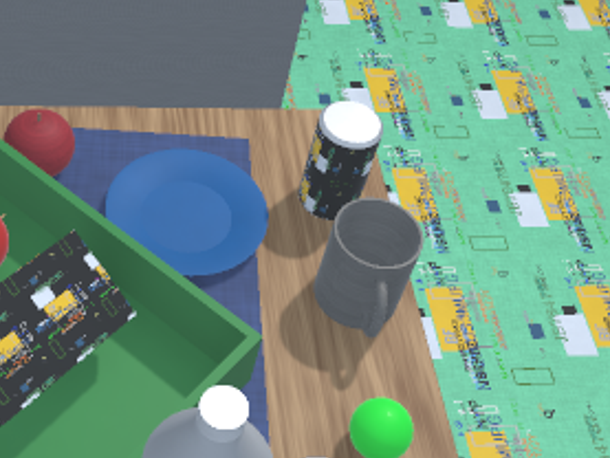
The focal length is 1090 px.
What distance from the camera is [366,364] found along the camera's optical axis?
3.519 ft

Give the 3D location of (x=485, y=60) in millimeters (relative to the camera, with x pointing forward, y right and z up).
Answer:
(2456, 398, 374)

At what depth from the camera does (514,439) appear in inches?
73.19

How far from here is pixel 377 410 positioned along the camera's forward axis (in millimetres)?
978

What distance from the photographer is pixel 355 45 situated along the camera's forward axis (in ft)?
7.909

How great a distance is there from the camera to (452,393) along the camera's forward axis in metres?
1.892

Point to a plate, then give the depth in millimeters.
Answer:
(190, 210), 1145 millimeters

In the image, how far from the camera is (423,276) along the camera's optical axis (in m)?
2.039

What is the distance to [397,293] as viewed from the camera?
106.9 centimetres

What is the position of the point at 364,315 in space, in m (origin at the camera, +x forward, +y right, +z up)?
(1.073, 0.057, -0.084)

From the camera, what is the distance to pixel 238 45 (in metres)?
1.654
